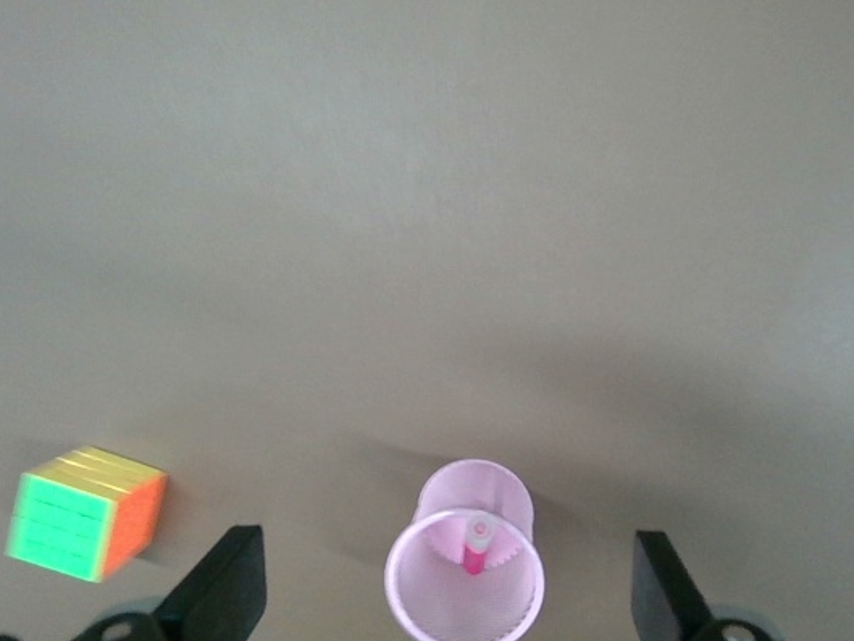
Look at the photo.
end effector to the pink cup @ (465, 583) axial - 0.26m
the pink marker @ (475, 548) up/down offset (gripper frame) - down by 0.11m
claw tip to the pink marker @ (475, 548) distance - 0.29m
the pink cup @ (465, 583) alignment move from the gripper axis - left by 0.01m / down by 0.14m
